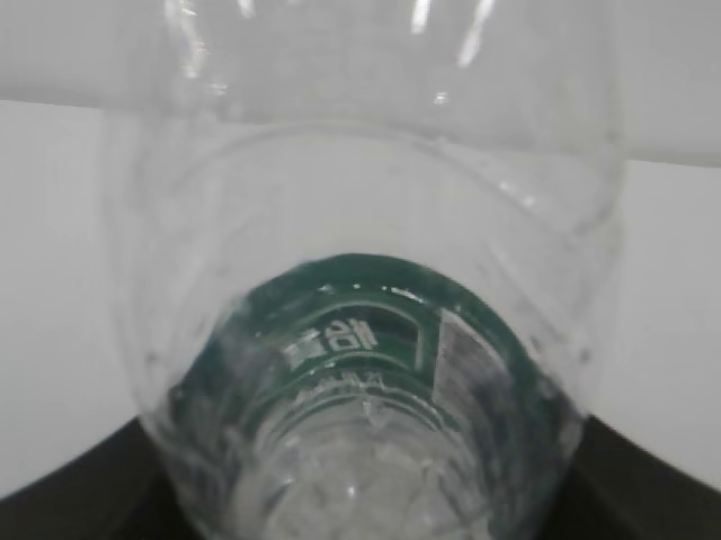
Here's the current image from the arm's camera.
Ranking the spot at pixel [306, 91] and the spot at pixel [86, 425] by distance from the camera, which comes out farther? spot at pixel [306, 91]
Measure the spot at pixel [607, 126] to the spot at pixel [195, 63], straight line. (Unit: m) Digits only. 0.266
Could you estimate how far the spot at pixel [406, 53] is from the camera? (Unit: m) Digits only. 0.349
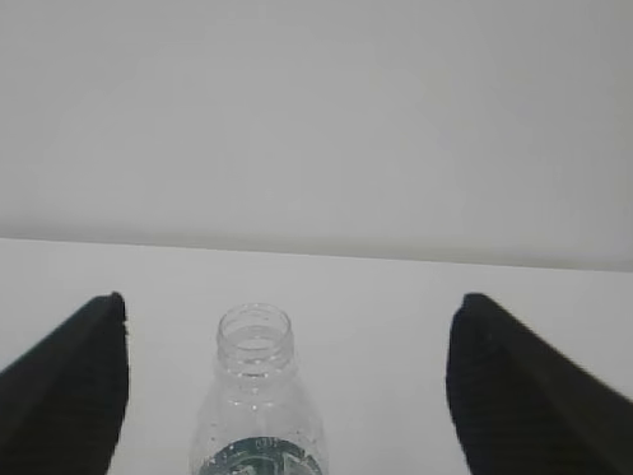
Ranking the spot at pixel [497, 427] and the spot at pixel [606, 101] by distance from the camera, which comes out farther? spot at pixel [606, 101]
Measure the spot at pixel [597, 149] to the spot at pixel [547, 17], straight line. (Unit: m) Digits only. 0.124
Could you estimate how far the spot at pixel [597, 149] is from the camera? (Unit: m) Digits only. 0.516
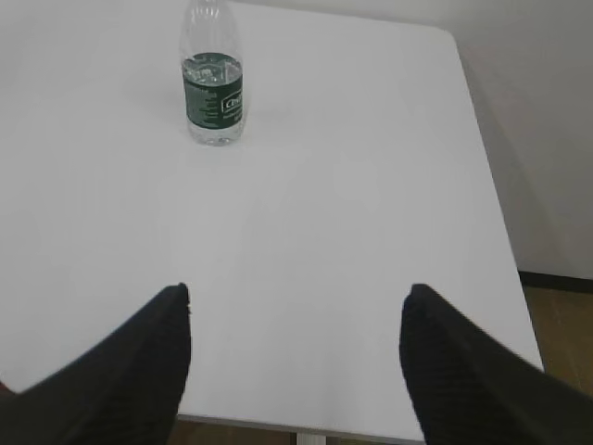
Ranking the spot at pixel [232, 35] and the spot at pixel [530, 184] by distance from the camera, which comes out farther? spot at pixel [530, 184]
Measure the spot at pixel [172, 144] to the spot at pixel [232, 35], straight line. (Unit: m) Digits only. 0.133
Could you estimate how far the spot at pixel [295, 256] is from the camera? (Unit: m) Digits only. 0.415
